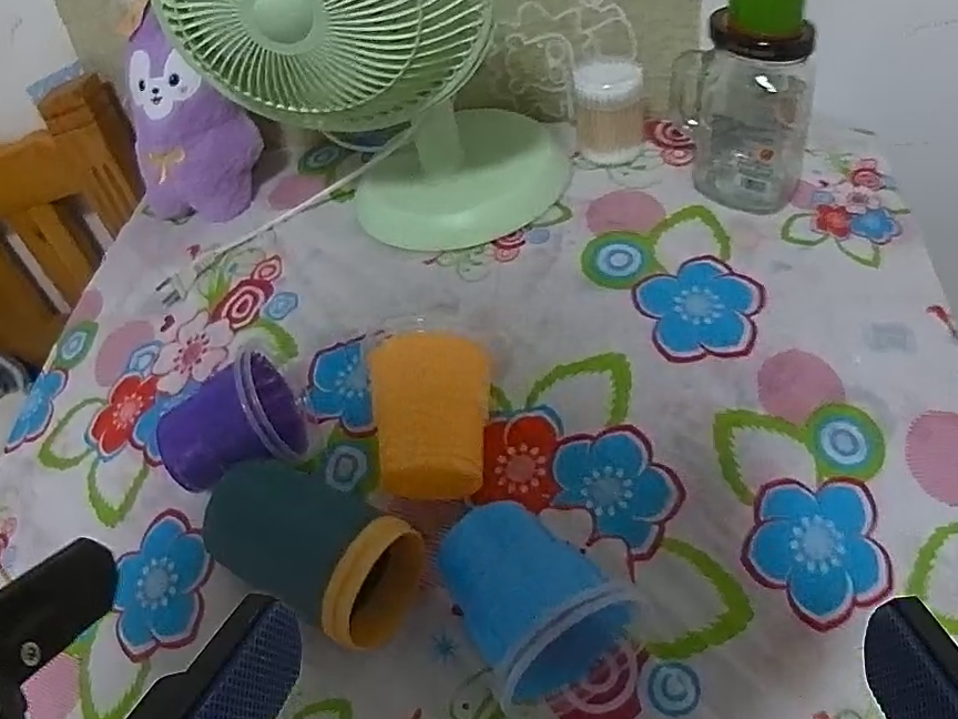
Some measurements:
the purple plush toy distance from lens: 0.476 metres.
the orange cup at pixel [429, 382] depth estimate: 0.336 metres.
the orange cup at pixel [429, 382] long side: 0.085 metres.
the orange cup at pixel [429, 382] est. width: 0.059 metres.
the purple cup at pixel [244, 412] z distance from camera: 0.326 metres.
